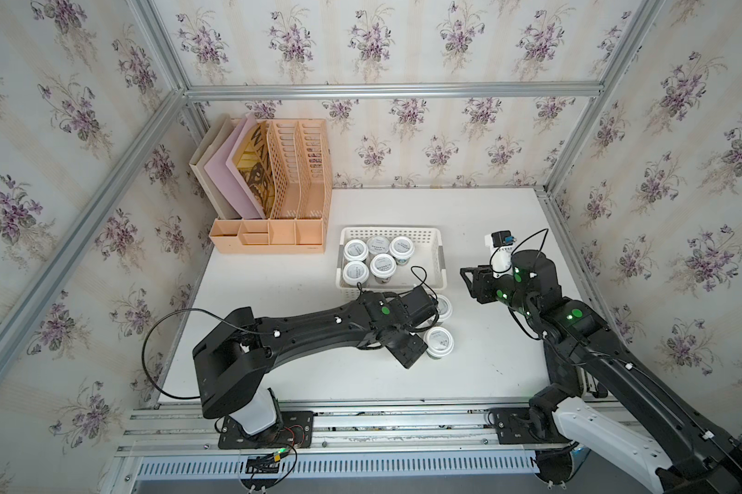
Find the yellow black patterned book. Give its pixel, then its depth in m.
(252, 161), 0.995 m
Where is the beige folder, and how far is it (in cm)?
(221, 129), 95.5 cm
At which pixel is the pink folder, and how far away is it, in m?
(220, 166), 0.885 m
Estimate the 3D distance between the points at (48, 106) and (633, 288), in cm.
135.7
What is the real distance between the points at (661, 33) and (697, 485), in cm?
90.9
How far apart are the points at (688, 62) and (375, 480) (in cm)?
113.0
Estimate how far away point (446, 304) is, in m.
0.866
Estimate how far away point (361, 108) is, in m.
1.045
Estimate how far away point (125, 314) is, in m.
0.761
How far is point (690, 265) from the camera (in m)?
0.748
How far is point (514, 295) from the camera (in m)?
0.626
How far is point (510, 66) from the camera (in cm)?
95.7
